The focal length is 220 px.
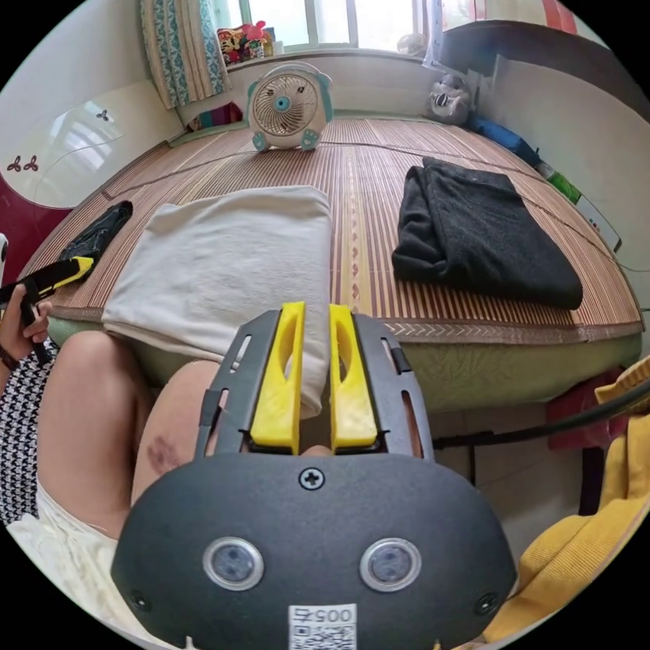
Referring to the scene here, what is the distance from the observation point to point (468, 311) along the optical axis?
0.241 meters

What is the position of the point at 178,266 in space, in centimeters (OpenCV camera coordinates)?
(-21.6, -8.4, 27.2)

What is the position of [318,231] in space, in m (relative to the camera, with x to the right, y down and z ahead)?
(-0.009, -0.131, 0.288)

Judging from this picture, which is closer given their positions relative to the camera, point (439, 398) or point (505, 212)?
point (439, 398)

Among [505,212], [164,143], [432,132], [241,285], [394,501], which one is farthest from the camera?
[164,143]

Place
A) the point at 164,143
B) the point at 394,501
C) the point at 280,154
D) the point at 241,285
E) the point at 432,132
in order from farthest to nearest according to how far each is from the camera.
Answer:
the point at 164,143, the point at 432,132, the point at 280,154, the point at 241,285, the point at 394,501

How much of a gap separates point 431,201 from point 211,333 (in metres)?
0.369

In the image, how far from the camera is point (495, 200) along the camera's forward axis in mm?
306

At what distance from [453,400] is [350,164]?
1.828 feet

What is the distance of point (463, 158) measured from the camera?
51.2cm

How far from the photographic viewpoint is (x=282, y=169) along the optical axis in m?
0.477

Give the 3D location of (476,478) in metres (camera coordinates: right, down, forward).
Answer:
(0.490, 0.504, 0.506)

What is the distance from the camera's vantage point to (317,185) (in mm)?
415

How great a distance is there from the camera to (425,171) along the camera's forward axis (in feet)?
1.103

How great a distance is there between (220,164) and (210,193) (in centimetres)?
23.1

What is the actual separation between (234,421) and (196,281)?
0.256 m

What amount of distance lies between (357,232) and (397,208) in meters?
0.105

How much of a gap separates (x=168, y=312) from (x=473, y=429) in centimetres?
84.8

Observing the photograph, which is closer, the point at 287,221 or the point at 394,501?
the point at 394,501

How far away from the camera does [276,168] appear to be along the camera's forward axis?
0.482 meters

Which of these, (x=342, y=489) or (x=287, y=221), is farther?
(x=287, y=221)

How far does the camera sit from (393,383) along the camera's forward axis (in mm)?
76

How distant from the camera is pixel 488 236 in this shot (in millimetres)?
251
